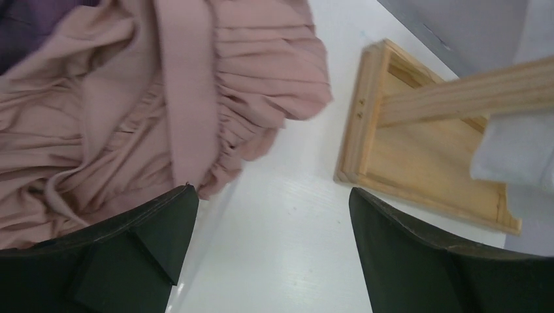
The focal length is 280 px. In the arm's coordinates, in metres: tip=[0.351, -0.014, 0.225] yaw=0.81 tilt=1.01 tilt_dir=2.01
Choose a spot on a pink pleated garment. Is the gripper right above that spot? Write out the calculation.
Pink pleated garment: pixel (163, 98)
Where the gripper would land: (212, 180)
Offset right in the image ≈ -0.039 m
Offset up in the image ≈ 0.069 m
Image right, in the arm's axes = (cos(yaw), sin(yaw)) = (cos(0.81), sin(0.81)) = (0.689, 0.724)
Image up, in the arm's axes = (-sin(yaw), cos(yaw)) = (-0.724, 0.689)
Move = offset right × image right + offset up × image up = -0.039 × (0.689, 0.724) + 0.069 × (-0.724, 0.689) = (-0.077, 0.019) m
New position = tip + move = (0.351, -0.014) + (-0.077, 0.019) = (0.274, 0.005) m
Length of the move = √((-0.077)² + 0.019²) = 0.079 m
Lined up (within 0.02 m)? 0.079 ≥ 0.02, so no
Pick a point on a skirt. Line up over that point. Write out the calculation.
Skirt: pixel (516, 150)
Where the gripper would land: (212, 180)
Offset right in the image ≈ 0.281 m
Offset up in the image ≈ 0.030 m
Image right, in the arm's axes = (cos(yaw), sin(yaw)) = (cos(0.81), sin(0.81)) = (0.689, 0.724)
Image up, in the arm's axes = (-sin(yaw), cos(yaw)) = (-0.724, 0.689)
Move = offset right × image right + offset up × image up = 0.281 × (0.689, 0.724) + 0.030 × (-0.724, 0.689) = (0.172, 0.224) m
New position = tip + move = (0.351, -0.014) + (0.172, 0.224) = (0.523, 0.210) m
Length of the move = √(0.172² + 0.224²) = 0.282 m
Lined up before the move (within 0.02 m)? 0.282 ≥ 0.02, so no
